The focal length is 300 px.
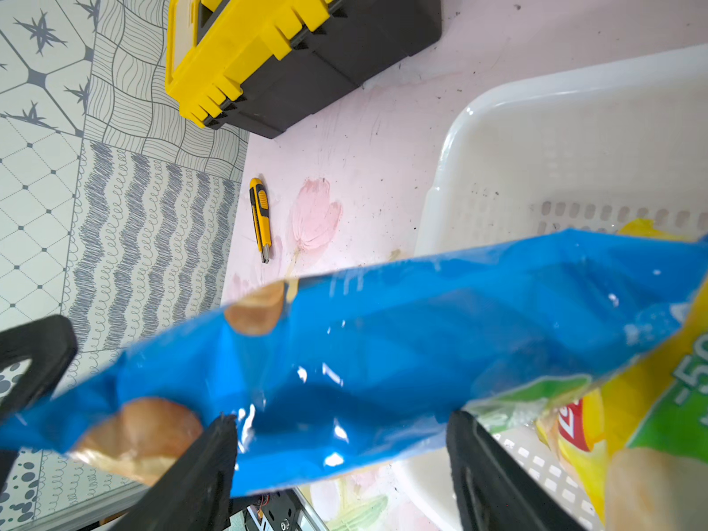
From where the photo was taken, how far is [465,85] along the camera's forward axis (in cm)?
31.0

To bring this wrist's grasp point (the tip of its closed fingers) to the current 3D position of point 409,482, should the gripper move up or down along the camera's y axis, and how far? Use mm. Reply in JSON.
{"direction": "down", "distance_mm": 93}

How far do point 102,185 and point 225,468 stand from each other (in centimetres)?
58.8

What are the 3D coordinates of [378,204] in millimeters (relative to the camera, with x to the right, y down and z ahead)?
(30, -72, 374)

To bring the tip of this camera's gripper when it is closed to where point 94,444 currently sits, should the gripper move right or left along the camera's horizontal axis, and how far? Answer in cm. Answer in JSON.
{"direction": "left", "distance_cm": 7.9}

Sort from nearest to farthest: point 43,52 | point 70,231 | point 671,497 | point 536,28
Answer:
point 671,497, point 536,28, point 43,52, point 70,231

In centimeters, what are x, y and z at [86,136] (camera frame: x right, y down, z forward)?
(-43.4, -19.6, 45.5)

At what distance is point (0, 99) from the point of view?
382 mm

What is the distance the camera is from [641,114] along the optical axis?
0.166 metres

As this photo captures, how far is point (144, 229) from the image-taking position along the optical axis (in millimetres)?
545

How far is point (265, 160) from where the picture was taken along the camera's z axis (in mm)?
551

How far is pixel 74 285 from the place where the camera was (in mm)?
492

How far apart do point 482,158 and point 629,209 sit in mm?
113

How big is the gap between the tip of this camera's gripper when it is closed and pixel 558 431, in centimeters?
15.2

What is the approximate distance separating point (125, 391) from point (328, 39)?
32.9 cm

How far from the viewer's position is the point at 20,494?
0.519 m

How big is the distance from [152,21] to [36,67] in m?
0.188

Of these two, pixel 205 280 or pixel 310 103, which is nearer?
pixel 310 103

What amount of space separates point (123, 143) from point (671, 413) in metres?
0.678

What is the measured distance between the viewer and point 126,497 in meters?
0.641

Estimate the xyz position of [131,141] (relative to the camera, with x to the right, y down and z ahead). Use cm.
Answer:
(-39.3, -20.4, 49.8)

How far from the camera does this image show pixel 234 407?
0.092 metres

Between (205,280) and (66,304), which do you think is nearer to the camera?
(66,304)

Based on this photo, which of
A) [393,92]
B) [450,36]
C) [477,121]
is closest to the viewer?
[477,121]

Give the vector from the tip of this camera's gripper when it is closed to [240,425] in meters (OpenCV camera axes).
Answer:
(-0.031, -0.002, -0.004)

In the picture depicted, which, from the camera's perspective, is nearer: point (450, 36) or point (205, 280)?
point (450, 36)

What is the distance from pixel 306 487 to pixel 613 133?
1.643 feet
